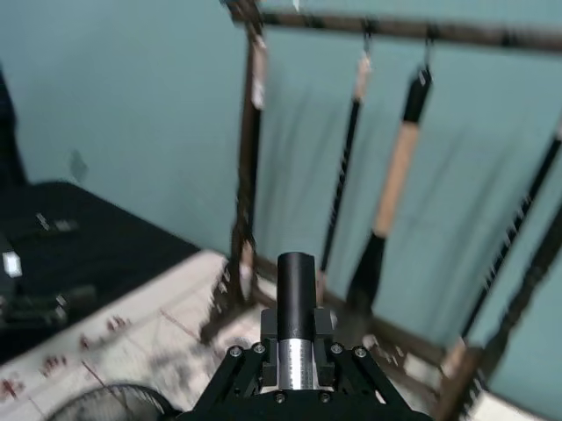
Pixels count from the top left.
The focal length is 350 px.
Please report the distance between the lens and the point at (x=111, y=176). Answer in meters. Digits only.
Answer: 0.63
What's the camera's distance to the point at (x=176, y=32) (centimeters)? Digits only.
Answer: 45
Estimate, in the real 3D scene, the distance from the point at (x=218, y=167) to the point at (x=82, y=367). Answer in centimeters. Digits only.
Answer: 29
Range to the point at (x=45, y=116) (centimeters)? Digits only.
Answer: 66
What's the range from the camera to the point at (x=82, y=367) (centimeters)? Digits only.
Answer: 34
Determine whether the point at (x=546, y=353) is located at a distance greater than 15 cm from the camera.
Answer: yes
